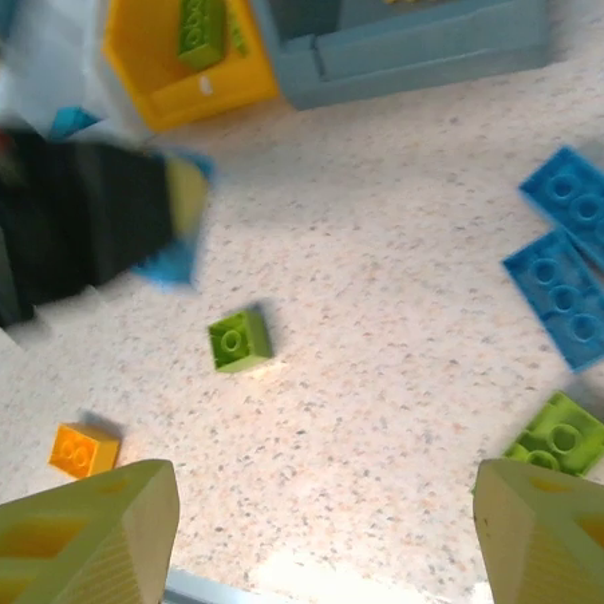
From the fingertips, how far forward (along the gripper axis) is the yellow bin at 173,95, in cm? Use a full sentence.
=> In the gripper's forward direction, the gap from the tips to the yellow bin at 173,95 measures 33.5 cm.
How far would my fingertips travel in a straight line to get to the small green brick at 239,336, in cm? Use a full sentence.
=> The small green brick at 239,336 sits 24.4 cm from the gripper's fingertips.
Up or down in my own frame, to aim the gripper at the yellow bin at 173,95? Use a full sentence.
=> To aim directly at the yellow bin at 173,95, the end effector must shift, in its own frame, up.
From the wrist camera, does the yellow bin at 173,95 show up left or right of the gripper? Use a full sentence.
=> The yellow bin at 173,95 lies to the gripper's left.
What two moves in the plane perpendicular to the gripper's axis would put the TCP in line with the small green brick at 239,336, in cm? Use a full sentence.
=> To center the small green brick at 239,336 on the tool axis, the gripper moves 5.1 cm left and 10.1 cm down.
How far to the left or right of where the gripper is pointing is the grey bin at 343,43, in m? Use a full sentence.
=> Taken left-right from the claw, the grey bin at 343,43 is located 0.012 m right.
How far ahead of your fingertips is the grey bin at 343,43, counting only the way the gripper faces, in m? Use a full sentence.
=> The fingertips would come level with the grey bin at 343,43 after a forward move of 0.255 m.
